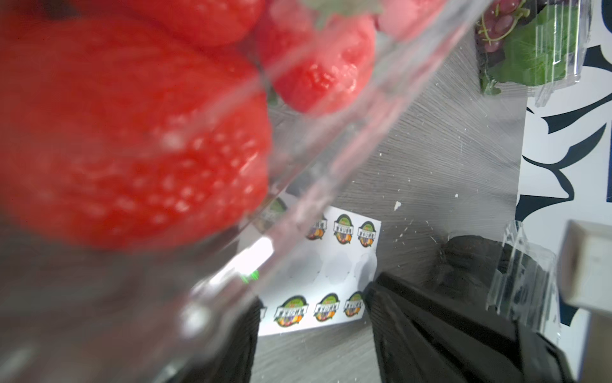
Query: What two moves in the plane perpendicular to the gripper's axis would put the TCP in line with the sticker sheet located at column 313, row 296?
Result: 0.1 cm to the right; 3.2 cm down
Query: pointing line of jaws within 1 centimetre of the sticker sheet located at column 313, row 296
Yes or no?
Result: No
